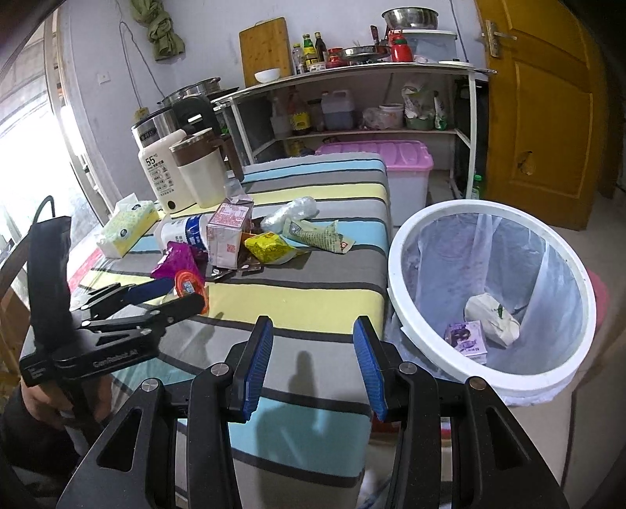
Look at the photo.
depth from camera for the small purple box at 468,341 -> About 0.239 meters.
Do you have the cup in sight? -> Yes
How far away does the bin at 395,274 sit from the point where this was shot? -> The bin at 395,274 sits about 0.198 meters away.
Am I right that the surface at 229,222 is closer to the camera than the surface at 347,405, or not? -> No
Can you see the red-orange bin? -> No
How far apart are the surface at 288,314 and the surface at 114,170 in real space, point to point? -> Estimated: 1.466 meters.
Q: distance between the surface at 473,347 and the white wad at 493,319? -> That's roughly 0.060 meters.
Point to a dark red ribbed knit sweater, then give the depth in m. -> There isn't a dark red ribbed knit sweater in this view.
